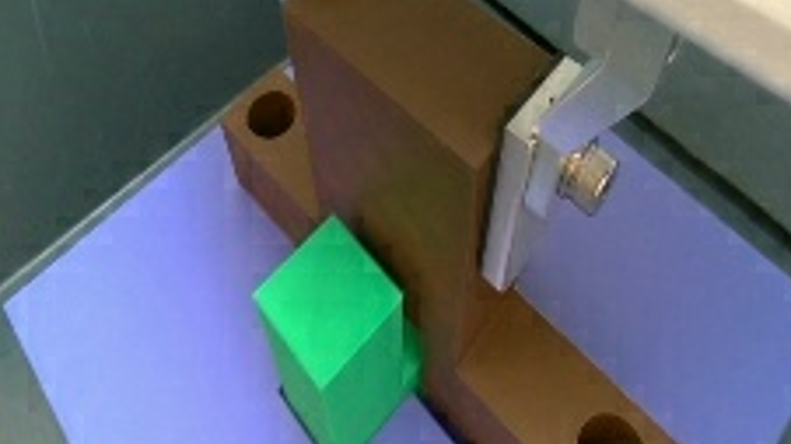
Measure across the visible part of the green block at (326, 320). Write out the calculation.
Real span: about 5.5 cm
Opposite edges: (285, 258), (388, 413)
Span in the image = sqrt((388 - 285)^2 + (413 - 258)^2) = 186 px
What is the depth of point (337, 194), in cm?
16.7
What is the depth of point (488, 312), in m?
0.17
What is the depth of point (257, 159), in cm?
21.0
